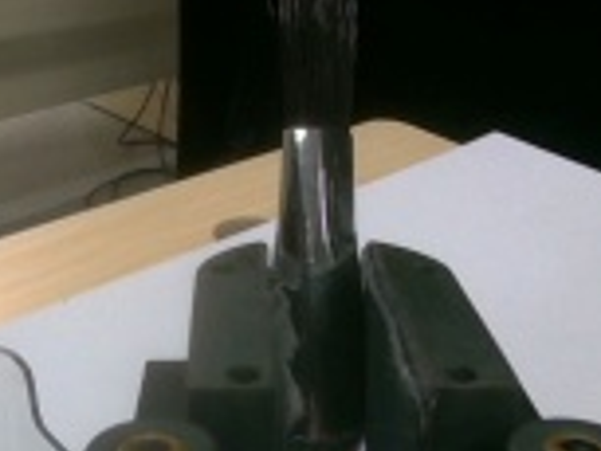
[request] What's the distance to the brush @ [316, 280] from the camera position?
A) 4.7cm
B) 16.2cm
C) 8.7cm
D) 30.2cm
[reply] C
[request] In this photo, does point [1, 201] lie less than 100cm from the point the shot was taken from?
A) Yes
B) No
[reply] B
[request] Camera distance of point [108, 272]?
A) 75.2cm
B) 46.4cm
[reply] B
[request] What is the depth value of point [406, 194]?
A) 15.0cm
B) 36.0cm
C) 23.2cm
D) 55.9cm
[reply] D
